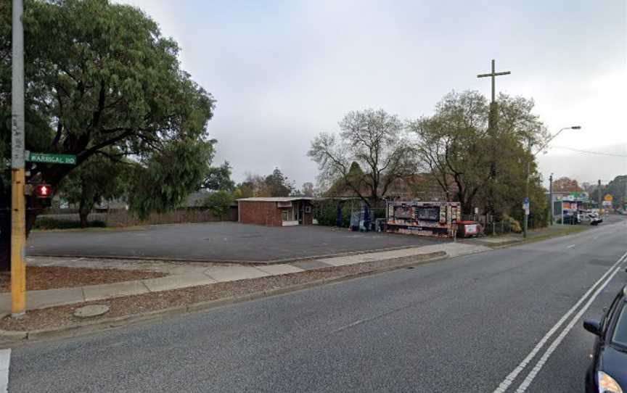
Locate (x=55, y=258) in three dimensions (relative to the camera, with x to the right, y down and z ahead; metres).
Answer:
(-11.22, 2.70, 14.17)

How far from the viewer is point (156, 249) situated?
16.9 m

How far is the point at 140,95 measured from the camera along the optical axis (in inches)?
330

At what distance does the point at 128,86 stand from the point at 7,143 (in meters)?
3.38

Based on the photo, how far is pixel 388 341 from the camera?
17.6ft

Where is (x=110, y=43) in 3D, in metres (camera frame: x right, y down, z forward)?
(-5.11, -3.86, 8.20)

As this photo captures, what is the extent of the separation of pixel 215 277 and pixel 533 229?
3700 centimetres

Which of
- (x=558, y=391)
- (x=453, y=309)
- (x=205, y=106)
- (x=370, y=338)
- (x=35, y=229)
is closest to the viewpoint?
(x=558, y=391)

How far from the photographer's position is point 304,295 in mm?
8516

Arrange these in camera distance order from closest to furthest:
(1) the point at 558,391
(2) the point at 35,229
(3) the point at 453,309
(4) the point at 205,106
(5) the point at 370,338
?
(1) the point at 558,391 → (5) the point at 370,338 → (3) the point at 453,309 → (4) the point at 205,106 → (2) the point at 35,229

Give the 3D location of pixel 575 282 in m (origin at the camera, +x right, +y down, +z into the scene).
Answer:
(8.28, 2.72, 10.32)

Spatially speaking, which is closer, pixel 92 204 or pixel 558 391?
pixel 558 391

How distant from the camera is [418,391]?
3885mm

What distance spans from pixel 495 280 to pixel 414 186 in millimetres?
19665

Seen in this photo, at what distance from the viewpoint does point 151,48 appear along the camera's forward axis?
9492mm

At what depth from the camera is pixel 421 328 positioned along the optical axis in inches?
236

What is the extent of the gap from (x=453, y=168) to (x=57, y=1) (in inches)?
952

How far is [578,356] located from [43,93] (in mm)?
13594

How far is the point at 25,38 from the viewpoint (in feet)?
25.4

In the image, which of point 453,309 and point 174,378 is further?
point 453,309

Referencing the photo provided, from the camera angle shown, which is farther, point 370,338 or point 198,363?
point 370,338

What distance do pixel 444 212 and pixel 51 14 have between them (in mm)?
23785

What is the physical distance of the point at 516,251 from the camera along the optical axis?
59.6 feet
